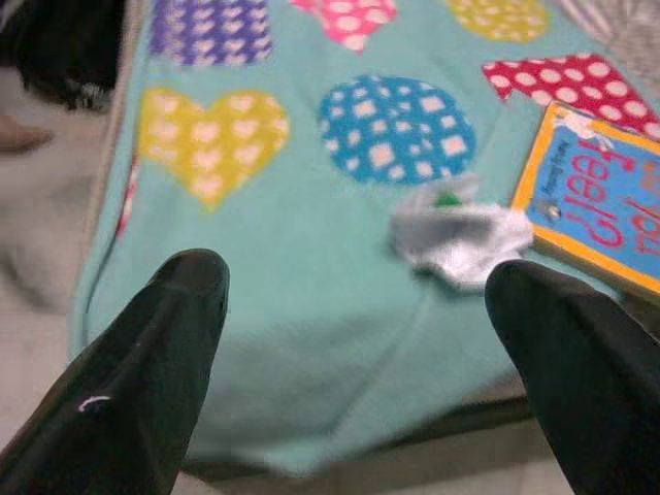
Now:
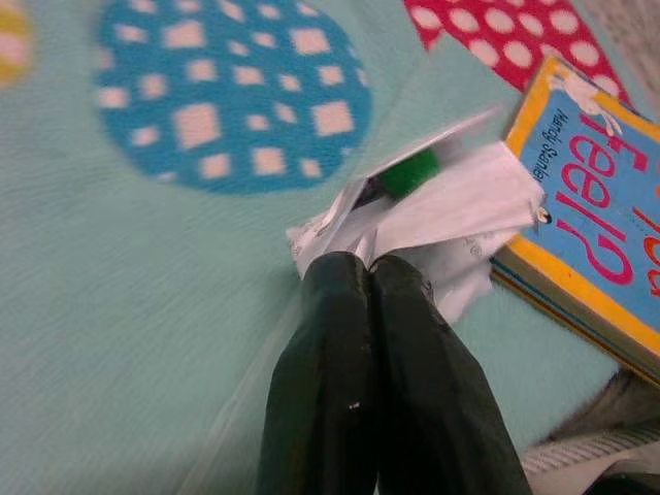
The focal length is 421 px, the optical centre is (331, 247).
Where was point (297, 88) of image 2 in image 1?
[430, 130]
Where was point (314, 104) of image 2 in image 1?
[442, 138]
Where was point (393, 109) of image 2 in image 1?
[488, 136]
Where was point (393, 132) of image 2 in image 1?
[490, 149]
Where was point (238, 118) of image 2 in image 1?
[402, 148]
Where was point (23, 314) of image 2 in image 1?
[322, 243]
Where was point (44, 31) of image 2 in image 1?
[295, 116]
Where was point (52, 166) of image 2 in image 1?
[316, 179]
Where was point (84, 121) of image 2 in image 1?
[324, 157]
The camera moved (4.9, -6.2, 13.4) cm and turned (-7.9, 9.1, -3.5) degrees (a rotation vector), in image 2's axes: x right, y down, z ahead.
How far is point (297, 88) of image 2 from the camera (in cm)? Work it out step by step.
Same point in image 1: (430, 130)
Lens distortion: small
Corrected for the turn = (430, 130) rotated by (7.9, -9.1, 3.5) degrees = (373, 73)
Parallax in x = 373 - 297 = 76 px
Pixels from centre = 373 - 331 = 42 px
Depth = (focal length * move right - pixels from centre * move ahead) / parallax = (421 * 4.9 - 42 * 13.4) / 76 = (2062.9 - 562.8) / 76 = 1500.1 / 76 = 19.7 cm
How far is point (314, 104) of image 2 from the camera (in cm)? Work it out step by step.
Same point in image 1: (442, 138)
Lens distortion: small
Corrected for the turn = (442, 138) rotated by (7.9, -9.1, 3.5) degrees = (384, 83)
Parallax in x = 384 - 314 = 70 px
Pixels from centre = 384 - 331 = 53 px
Depth = (focal length * move right - pixels from centre * move ahead) / parallax = (421 * 4.9 - 53 * 13.4) / 70 = (2062.9 - 710.2) / 70 = 1352.7 / 70 = 19.3 cm
